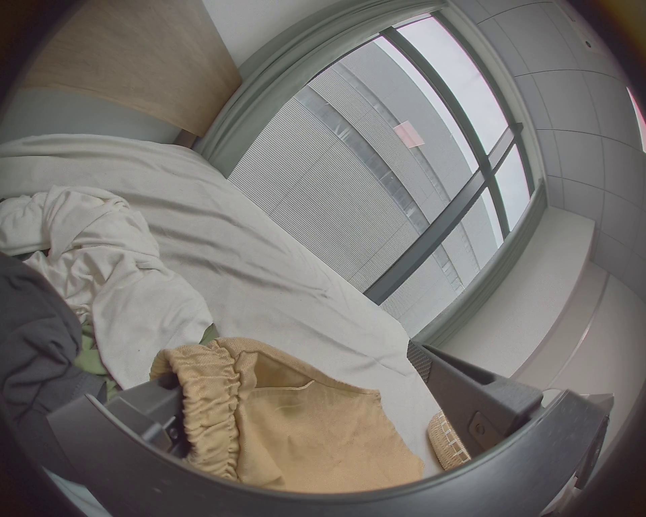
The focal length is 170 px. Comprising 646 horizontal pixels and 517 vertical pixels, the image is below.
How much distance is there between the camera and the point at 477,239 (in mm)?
1269

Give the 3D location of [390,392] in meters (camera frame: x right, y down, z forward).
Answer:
(0.194, 0.381, 0.402)

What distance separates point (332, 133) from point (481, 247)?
1646mm

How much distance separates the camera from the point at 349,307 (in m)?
0.748

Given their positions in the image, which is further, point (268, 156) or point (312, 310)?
point (268, 156)

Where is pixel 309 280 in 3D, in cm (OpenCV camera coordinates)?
(-4.6, 8.0, 64.5)

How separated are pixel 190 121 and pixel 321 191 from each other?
2.662 ft

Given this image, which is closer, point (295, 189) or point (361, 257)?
point (295, 189)

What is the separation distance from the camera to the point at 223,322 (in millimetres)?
235

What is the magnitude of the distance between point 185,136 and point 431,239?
1741 millimetres

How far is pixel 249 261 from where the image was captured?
420 millimetres

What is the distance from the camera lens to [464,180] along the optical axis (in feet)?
3.907

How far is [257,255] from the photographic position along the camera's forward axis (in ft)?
1.563

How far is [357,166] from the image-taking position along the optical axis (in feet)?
3.369

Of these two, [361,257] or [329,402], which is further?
[361,257]

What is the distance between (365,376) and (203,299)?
41.1cm

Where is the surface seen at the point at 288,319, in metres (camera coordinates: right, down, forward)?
(-0.073, 0.132, 0.362)

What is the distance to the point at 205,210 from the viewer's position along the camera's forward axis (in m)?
0.419

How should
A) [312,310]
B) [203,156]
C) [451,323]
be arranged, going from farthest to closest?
1. [451,323]
2. [203,156]
3. [312,310]

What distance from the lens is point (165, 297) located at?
15.5cm

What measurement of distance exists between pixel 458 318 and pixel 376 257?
1.142 m

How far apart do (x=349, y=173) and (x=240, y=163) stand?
671 millimetres

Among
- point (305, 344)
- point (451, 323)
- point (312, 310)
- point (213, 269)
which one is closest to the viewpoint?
point (213, 269)
